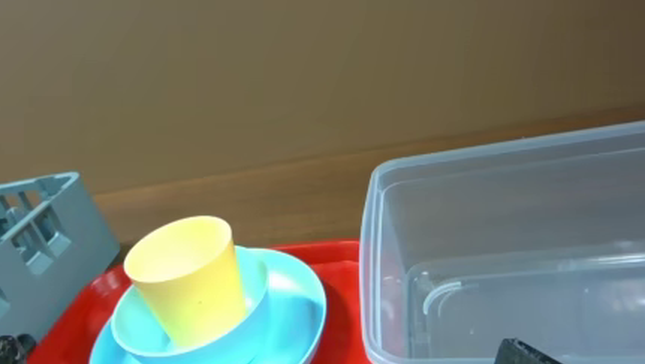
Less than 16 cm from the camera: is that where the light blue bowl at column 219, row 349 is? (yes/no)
No
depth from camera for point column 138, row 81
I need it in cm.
It's 61.2 cm away.
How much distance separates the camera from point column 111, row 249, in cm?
I'd estimate 50.6 cm.
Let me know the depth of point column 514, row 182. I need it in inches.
About 13.4 in.
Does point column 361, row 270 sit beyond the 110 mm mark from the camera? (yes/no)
Yes
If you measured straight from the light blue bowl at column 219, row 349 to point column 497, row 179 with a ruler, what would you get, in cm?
Just about 21.5 cm.
